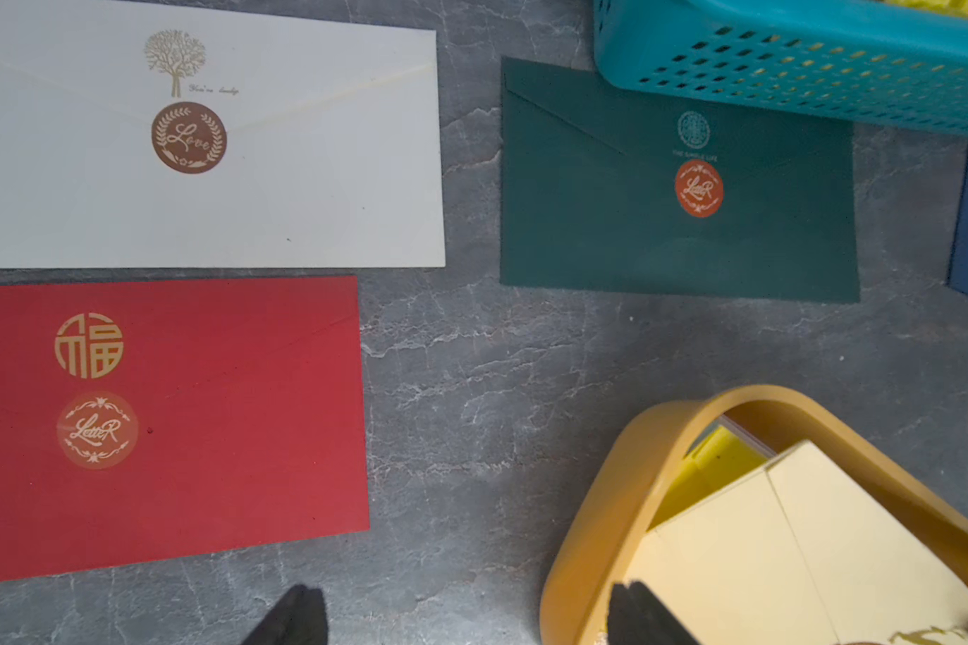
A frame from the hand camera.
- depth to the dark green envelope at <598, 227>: 24.8 cm
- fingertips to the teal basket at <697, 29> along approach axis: 15.4 cm
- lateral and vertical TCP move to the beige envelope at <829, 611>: 15.4 cm right, 9.9 cm down
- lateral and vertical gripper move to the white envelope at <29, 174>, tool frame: 18.0 cm left, 5.5 cm up
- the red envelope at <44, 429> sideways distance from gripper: 17.2 cm left
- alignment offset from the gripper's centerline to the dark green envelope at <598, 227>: 7.0 cm right, 2.3 cm up
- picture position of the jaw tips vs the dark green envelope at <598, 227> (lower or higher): lower
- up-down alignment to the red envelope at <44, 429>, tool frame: 3.1 cm down
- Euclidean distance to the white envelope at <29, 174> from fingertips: 23.5 cm
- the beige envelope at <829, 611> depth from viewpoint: 19.9 cm
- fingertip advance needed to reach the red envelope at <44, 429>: 9.4 cm
